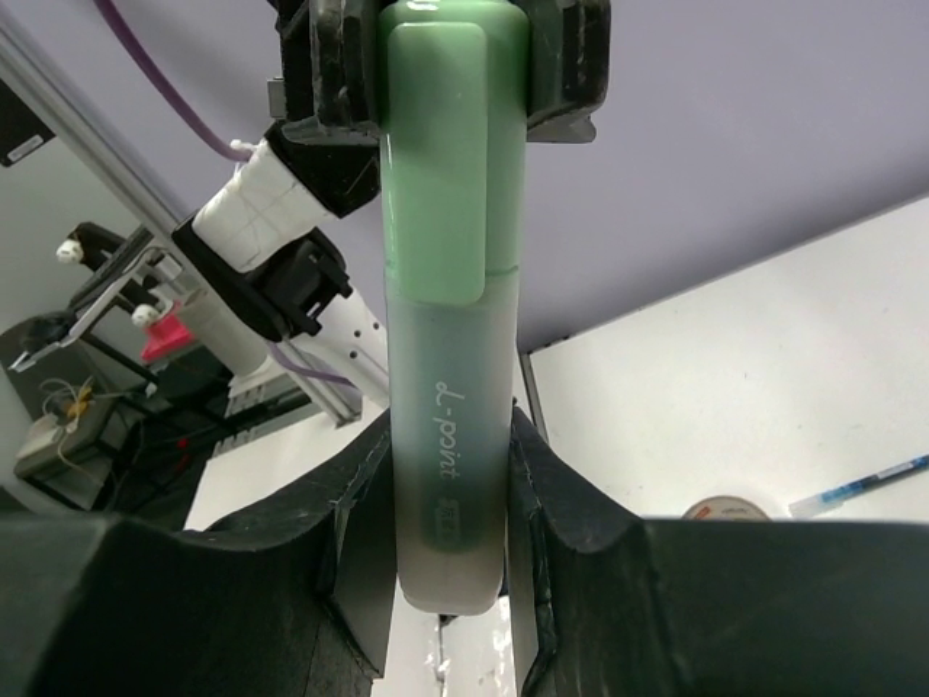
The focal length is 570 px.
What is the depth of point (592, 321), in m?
0.872
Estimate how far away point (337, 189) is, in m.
0.305
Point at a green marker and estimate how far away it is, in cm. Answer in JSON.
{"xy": [453, 54], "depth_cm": 8.4}
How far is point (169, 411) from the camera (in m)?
2.644
